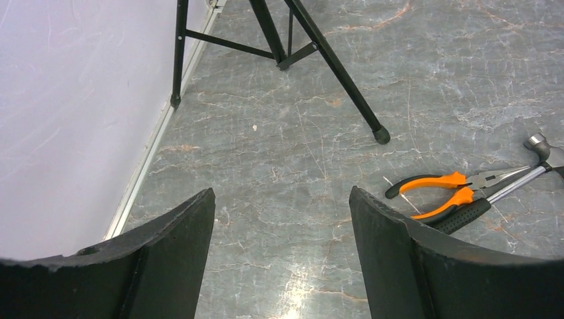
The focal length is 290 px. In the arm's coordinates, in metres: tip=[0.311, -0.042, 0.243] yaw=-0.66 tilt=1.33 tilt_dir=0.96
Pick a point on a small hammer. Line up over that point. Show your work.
Small hammer: at (551, 154)
Spot straight below the gripper: (319, 254)
Error right in the image ≈ 0.275 m
Error up in the image ≈ 0.099 m
Image right, in the arm's axes = (cos(yaw), sin(yaw)) = (cos(-0.66), sin(-0.66)) = (0.790, -0.613)
Image up, in the arm's axes = (-sin(yaw), cos(yaw)) = (0.613, 0.790)
Move = error right × image right + error up × image up = 0.275 × (0.790, -0.613) + 0.099 × (0.613, 0.790) = (0.278, -0.090) m
New position = tip + move = (0.311, -0.042) + (0.278, -0.090) = (0.589, -0.132) m
Length of the move = √(0.278² + (-0.090)²) = 0.292 m
Lined up to begin with (within 0.02 m)? 0.292 ≥ 0.02, so no
